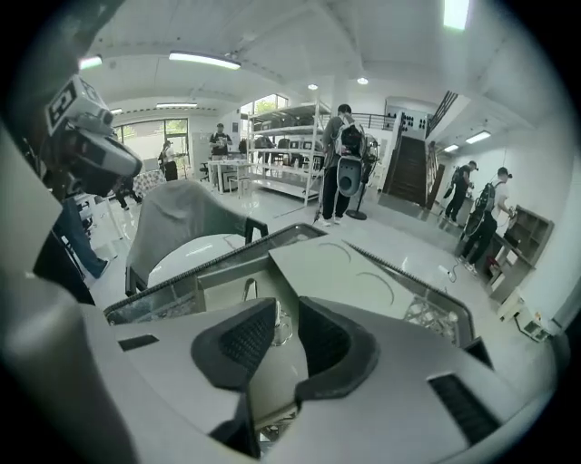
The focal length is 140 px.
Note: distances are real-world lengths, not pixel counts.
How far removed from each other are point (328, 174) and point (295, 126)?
4.736 feet

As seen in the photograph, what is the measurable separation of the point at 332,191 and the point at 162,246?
1761 mm

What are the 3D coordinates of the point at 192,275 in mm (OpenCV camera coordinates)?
(-203, 103, 252)

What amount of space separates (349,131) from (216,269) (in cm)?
179.1

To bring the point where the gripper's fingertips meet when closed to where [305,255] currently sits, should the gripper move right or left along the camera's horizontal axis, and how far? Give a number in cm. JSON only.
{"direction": "right", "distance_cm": 4.4}

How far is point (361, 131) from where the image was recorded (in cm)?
127.9

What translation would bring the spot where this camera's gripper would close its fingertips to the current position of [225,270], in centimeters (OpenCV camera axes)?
(-10.6, 2.4, 12.5)

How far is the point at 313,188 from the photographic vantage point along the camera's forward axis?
10.454 feet

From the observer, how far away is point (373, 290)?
0.655ft

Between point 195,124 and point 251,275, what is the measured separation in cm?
671.3

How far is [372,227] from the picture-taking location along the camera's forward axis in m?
2.044

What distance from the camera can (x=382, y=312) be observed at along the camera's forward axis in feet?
0.543

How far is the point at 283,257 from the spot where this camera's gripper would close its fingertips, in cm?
15.4

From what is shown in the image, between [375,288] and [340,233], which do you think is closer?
[375,288]

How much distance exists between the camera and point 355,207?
254.1 cm

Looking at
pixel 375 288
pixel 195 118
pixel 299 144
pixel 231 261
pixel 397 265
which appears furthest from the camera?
pixel 195 118

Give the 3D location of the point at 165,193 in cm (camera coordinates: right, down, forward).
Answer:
(-49.7, -14.3, 44.1)

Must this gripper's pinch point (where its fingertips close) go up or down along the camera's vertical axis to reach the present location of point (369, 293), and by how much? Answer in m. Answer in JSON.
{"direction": "down", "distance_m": 0.055}

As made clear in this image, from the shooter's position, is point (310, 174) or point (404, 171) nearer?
point (310, 174)

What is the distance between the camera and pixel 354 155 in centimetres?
142.1

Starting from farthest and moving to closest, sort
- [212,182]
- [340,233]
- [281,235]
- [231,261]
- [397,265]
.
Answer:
[212,182]
[340,233]
[397,265]
[281,235]
[231,261]

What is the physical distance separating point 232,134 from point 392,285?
23.968ft

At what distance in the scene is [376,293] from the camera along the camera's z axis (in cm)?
19.5

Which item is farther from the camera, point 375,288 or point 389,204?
point 389,204

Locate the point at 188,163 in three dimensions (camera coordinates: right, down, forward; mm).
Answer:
(-4024, -2644, 4545)

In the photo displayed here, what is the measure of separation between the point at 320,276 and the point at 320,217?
6.304 ft

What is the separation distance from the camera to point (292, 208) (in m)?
2.447
